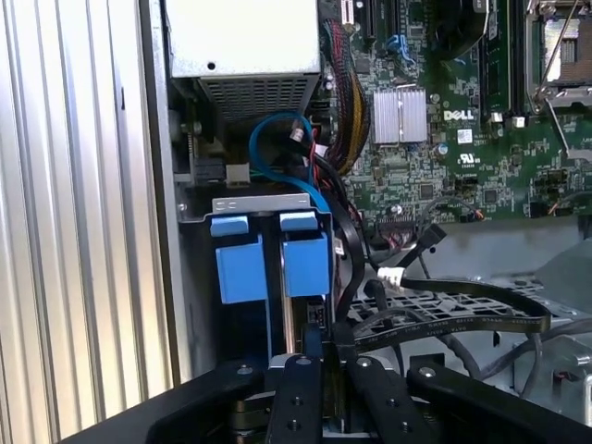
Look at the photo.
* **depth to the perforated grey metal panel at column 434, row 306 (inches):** 11.3
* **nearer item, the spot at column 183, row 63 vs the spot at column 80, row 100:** spot at column 183, row 63
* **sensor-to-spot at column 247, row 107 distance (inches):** 8.0
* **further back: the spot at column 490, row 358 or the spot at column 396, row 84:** spot at column 396, row 84
